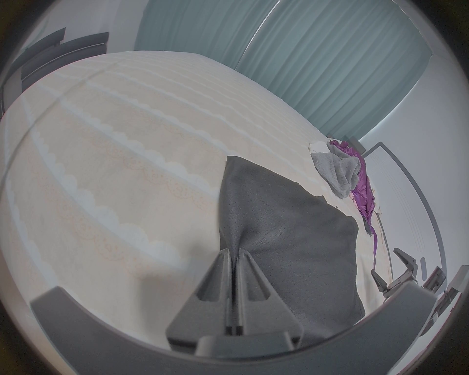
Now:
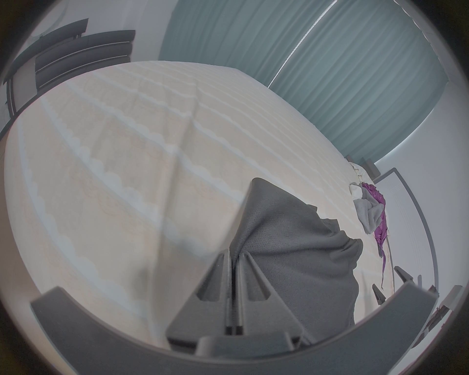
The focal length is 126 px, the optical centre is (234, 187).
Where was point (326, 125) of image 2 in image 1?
[300, 102]
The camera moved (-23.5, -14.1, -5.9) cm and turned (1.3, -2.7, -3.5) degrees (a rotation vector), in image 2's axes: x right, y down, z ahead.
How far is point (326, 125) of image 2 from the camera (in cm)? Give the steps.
In image 1: (300, 102)
Lens distortion: too large to triangulate
Estimated depth ≈ 117.8 cm
